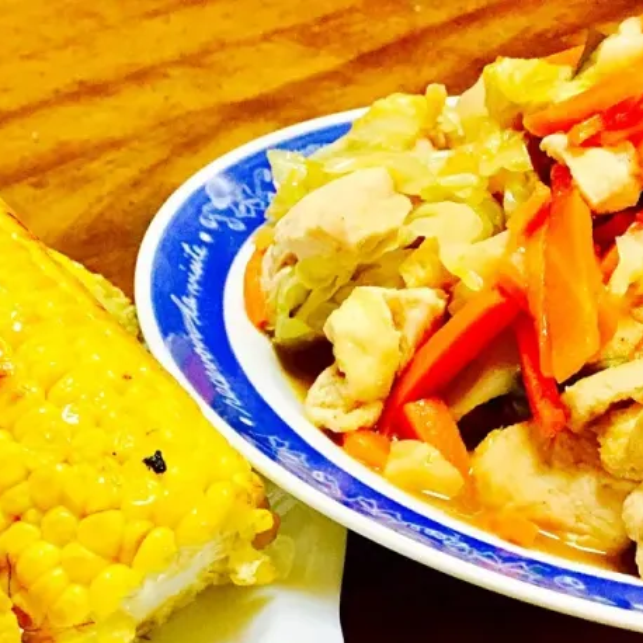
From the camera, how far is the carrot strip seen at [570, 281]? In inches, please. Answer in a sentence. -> Seen from the camera, the carrot strip seen at [570, 281] lies at a depth of 13.2 in.
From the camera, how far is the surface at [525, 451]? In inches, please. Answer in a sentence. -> Seen from the camera, the surface at [525, 451] lies at a depth of 13.1 in.
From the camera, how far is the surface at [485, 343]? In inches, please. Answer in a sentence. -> Seen from the camera, the surface at [485, 343] lies at a depth of 13.6 in.
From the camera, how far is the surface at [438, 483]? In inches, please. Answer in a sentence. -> Seen from the camera, the surface at [438, 483] lies at a depth of 13.2 in.
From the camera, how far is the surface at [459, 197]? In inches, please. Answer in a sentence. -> Seen from the camera, the surface at [459, 197] lies at a depth of 14.3 in.
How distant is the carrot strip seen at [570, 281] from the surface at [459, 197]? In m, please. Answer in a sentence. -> The segment joining the surface at [459, 197] and the carrot strip seen at [570, 281] has a length of 0.041 m.
